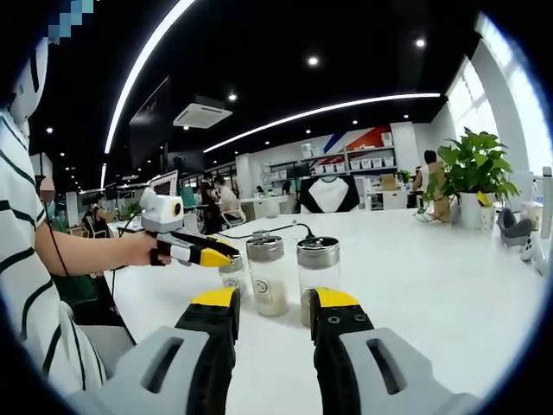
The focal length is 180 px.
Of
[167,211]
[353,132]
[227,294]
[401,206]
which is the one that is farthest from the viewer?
[353,132]

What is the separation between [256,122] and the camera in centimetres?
423.9

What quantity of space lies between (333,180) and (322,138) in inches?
167.07

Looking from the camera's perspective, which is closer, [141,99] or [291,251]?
[291,251]

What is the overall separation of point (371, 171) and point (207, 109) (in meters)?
4.14

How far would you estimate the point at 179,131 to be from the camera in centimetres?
393.5

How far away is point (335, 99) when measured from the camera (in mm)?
3389

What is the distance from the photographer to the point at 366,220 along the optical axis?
0.80 m

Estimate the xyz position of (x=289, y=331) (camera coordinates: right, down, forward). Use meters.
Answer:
(0.021, 0.169, 0.207)

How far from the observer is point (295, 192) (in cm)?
449.4

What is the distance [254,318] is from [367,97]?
4.21 m

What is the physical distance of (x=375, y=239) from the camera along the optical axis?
514 mm

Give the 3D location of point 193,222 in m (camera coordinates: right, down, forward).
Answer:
(-1.050, 0.195, 2.197)

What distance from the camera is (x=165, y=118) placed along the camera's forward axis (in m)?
0.69

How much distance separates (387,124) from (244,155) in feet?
14.96

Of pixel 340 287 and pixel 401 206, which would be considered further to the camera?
pixel 401 206

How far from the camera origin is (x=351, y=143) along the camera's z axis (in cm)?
468.2
